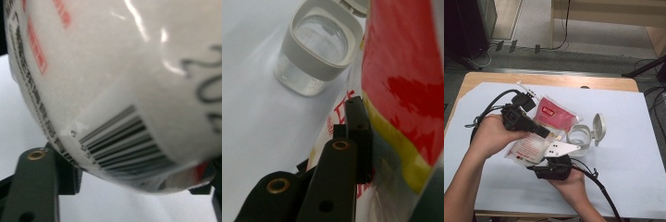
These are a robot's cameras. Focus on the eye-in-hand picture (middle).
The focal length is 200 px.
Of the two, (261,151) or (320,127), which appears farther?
(320,127)

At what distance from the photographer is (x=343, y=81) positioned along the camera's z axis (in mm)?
318

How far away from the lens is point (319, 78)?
8.73 inches

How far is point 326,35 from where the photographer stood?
0.834ft

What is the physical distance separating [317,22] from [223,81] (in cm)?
13.5

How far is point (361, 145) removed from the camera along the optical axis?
8.3 cm

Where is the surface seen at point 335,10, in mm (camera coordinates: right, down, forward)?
(3, -112, 224)

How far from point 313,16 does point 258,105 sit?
127 mm

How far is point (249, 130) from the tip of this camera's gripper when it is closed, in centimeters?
18.2

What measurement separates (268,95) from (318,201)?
0.235 meters

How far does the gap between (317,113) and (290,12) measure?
0.162m

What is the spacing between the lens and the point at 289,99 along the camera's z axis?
0.910 ft

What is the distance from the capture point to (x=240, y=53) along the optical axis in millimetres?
267

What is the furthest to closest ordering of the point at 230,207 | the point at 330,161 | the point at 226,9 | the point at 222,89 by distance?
the point at 226,9 → the point at 222,89 → the point at 230,207 → the point at 330,161

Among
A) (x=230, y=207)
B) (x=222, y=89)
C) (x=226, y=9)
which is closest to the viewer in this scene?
(x=230, y=207)

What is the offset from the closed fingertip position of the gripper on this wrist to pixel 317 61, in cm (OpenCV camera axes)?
(-3.0, -5.0, 8.5)

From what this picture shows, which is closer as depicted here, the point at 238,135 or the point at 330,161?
the point at 330,161

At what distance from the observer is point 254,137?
0.818 feet

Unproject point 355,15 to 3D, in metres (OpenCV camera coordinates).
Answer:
(0.027, -0.111, 0.232)

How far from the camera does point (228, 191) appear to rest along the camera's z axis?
226 millimetres

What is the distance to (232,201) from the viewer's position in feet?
0.736

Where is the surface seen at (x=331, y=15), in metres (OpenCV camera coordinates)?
(-0.001, -0.110, 0.230)

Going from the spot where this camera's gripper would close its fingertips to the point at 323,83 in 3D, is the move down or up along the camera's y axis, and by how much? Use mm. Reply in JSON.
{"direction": "up", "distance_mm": 35}

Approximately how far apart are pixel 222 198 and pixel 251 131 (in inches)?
3.03

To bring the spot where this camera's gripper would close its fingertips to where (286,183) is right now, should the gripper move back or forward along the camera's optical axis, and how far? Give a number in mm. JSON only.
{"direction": "back", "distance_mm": 51}

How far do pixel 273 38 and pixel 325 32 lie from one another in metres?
0.085

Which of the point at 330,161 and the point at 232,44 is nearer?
the point at 330,161
